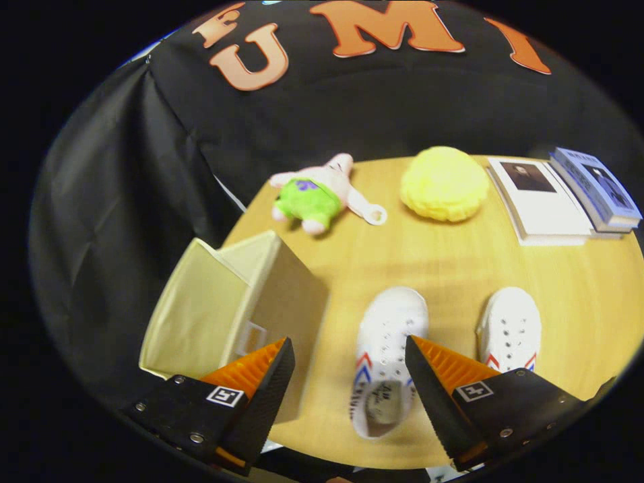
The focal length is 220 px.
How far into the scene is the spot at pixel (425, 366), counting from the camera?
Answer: around 9.5 centimetres
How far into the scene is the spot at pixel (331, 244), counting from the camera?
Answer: around 45.1 centimetres
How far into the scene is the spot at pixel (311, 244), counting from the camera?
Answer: around 47.8 centimetres
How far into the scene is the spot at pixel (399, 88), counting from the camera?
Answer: around 45.7 centimetres
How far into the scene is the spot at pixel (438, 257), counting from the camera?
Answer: around 31.7 centimetres
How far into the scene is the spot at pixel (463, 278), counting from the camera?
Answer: around 27.1 centimetres
